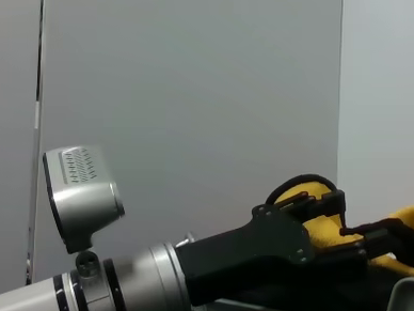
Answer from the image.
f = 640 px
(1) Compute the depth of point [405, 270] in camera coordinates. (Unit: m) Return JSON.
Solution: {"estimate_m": 0.518}
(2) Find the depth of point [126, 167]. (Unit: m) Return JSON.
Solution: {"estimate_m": 0.779}
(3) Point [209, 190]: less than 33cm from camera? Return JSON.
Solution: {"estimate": false}
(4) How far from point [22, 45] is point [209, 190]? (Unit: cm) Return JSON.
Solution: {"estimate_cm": 28.2}
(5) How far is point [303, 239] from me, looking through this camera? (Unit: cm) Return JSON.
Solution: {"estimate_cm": 46.3}
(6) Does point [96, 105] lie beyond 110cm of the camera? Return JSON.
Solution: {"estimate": false}
